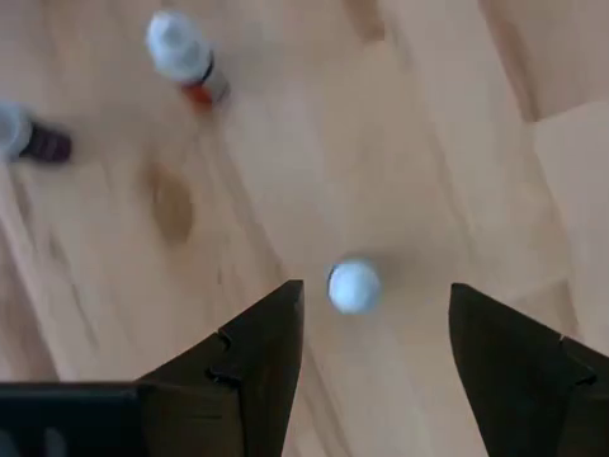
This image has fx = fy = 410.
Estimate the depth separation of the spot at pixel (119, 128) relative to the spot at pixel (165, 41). 4.2cm.
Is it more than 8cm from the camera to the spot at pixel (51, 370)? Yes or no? Yes.
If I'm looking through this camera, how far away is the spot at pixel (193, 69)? 14.7cm.
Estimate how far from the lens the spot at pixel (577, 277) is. 16.8cm.
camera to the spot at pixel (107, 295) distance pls 17.4cm.
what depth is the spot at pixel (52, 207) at 17.5cm.
